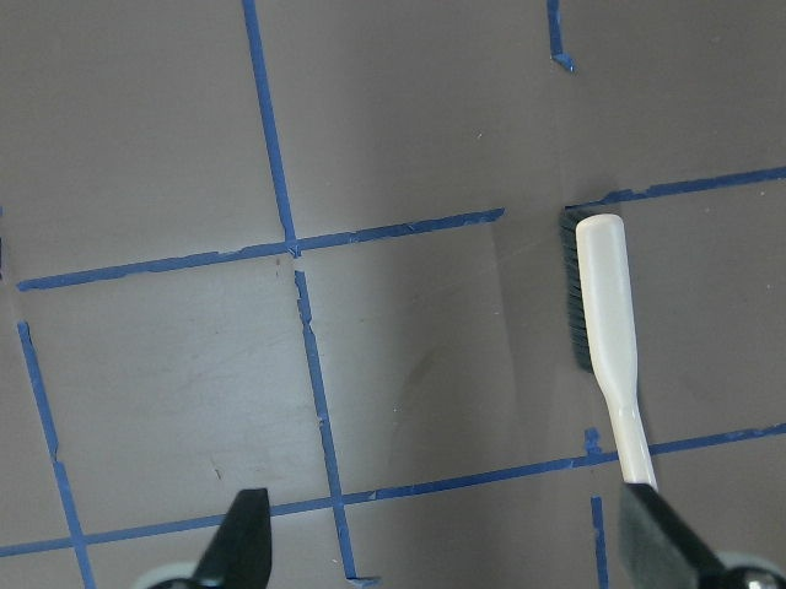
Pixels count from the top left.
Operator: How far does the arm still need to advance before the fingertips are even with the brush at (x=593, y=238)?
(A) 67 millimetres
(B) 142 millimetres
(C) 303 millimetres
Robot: C
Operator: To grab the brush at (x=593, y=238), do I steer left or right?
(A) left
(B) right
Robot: B
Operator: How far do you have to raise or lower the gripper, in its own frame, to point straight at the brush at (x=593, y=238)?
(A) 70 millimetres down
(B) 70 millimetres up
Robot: B
